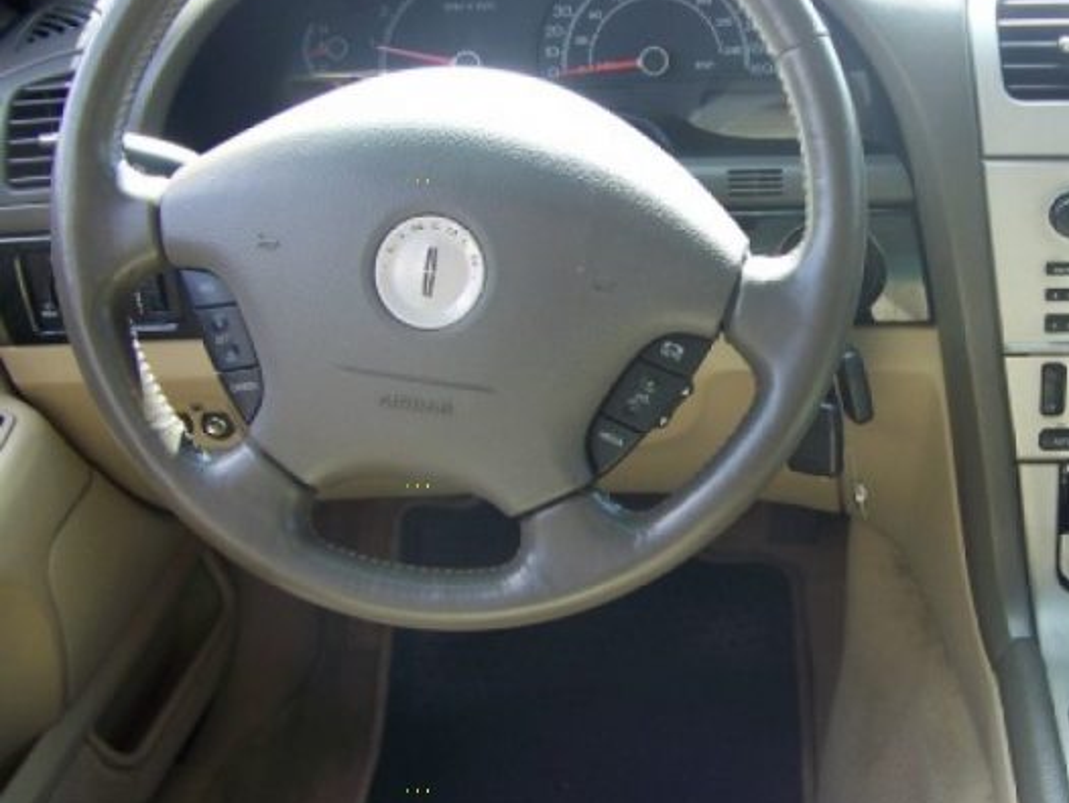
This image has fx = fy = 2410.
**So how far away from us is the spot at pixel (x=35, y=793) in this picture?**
153.5 centimeters

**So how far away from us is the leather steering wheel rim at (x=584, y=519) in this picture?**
122.5 centimeters

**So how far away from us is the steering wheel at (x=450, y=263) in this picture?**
120.3 centimeters

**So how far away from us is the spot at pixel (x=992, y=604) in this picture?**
150.5 centimeters

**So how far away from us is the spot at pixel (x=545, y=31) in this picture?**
146.5 centimeters

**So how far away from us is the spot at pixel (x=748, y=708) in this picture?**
183.4 centimeters

